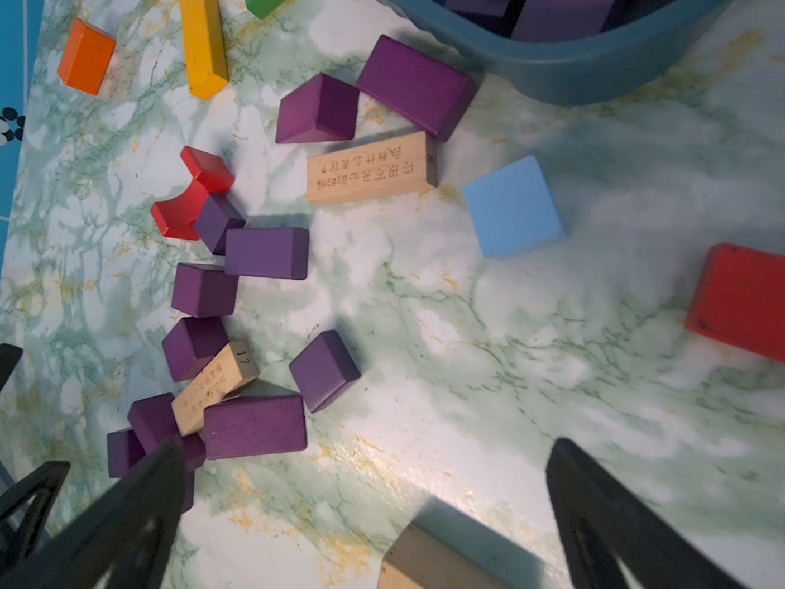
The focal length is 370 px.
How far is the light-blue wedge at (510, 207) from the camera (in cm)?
13.3
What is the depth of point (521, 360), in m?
0.164
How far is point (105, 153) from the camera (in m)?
0.368
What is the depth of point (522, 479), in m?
0.160
